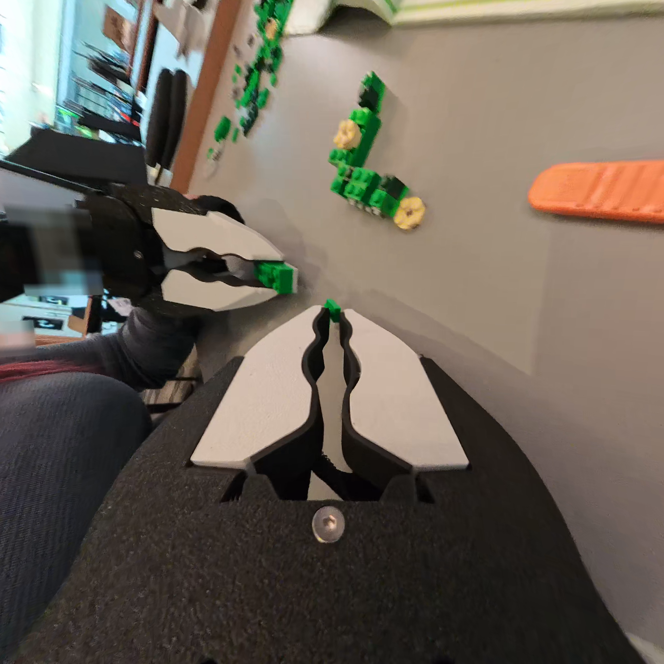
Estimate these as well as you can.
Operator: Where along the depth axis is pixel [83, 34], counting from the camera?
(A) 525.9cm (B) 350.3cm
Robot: (B) 350.3cm
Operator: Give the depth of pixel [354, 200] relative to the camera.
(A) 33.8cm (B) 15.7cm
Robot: (B) 15.7cm
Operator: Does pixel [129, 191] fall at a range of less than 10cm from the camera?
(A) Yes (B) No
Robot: (B) No
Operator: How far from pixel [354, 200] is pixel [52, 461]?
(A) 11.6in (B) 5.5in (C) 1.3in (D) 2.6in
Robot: (A) 11.6in
